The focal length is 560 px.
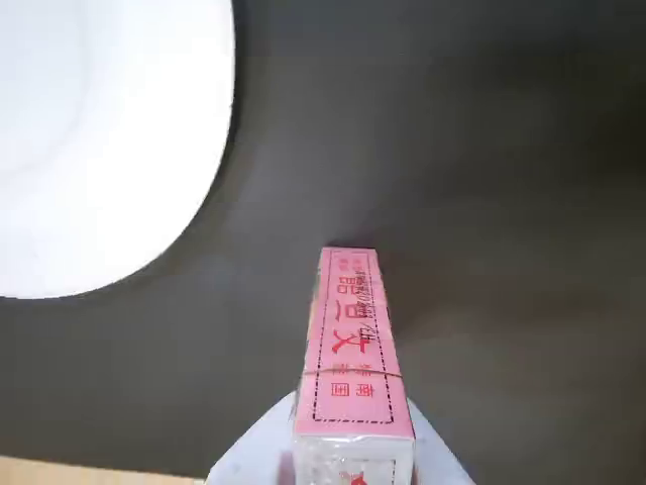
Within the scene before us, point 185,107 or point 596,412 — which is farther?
point 596,412

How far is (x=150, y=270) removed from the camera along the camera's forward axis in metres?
0.192

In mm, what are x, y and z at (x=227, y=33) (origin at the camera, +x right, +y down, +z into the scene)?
(-39, -59, 144)

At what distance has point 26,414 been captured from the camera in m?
0.249

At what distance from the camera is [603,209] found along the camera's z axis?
172mm

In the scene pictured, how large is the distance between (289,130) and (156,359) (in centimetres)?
11.6

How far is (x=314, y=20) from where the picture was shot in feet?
0.487

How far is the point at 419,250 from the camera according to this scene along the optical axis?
0.182 metres

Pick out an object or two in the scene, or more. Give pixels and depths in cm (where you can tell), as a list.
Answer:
- dish (91, 132): 15.9 cm
- mat (486, 152): 16.5 cm
- block (353, 344)

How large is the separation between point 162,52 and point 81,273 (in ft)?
0.298

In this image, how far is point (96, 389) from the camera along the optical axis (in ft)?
0.748

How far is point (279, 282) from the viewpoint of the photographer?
0.628 ft

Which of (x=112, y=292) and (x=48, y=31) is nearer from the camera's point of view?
(x=48, y=31)

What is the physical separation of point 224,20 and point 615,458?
259 millimetres

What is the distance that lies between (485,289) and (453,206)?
0.034 meters

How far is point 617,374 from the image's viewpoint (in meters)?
0.206

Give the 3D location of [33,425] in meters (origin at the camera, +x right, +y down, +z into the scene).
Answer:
(-0.196, 0.111, 0.253)
